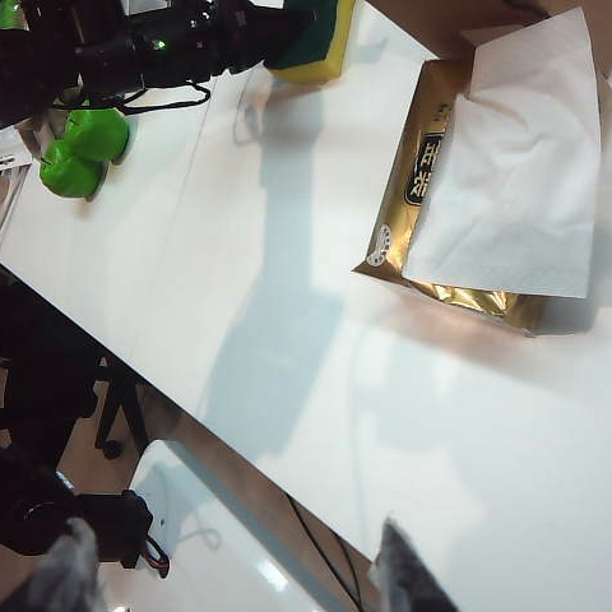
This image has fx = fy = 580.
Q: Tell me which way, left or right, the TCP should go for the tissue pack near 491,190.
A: Right.
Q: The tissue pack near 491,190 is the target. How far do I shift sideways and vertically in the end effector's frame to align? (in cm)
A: Right: 10.2cm, then down: 2.1cm.
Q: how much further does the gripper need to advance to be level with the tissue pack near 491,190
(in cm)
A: 21.6cm.
